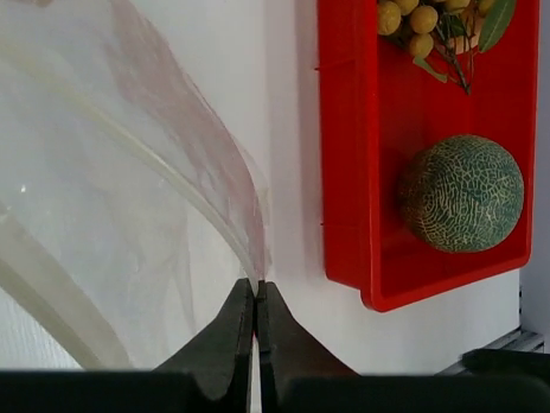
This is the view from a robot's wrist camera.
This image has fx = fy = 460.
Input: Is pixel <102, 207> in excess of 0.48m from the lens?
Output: no
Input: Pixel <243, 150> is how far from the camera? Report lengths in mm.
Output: Depth: 401mm.
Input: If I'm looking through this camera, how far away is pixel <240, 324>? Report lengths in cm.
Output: About 10.0cm.
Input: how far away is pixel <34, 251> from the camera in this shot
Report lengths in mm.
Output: Its depth is about 307mm.
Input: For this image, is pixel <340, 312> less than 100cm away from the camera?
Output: yes
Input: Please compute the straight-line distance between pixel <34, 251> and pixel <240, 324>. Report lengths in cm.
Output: roughly 25.8cm
